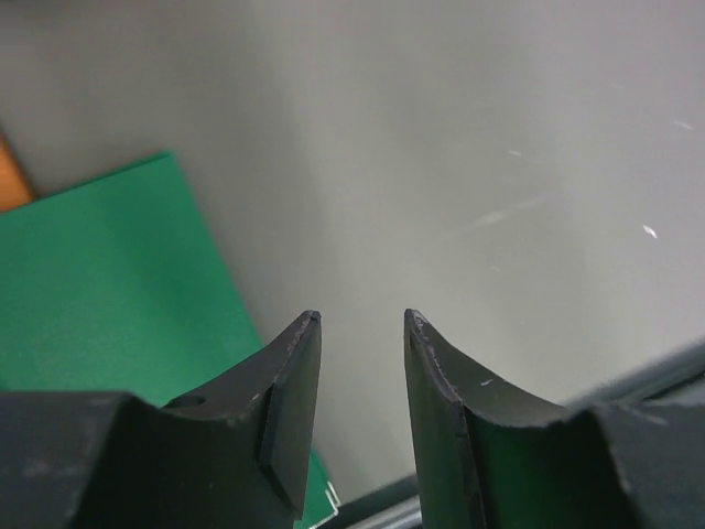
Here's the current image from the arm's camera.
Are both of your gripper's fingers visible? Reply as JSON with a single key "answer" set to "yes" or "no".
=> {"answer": "yes"}
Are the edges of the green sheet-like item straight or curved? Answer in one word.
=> Straight
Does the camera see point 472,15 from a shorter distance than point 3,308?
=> no
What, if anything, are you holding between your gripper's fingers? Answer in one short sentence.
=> Nothing is held between the fingers.
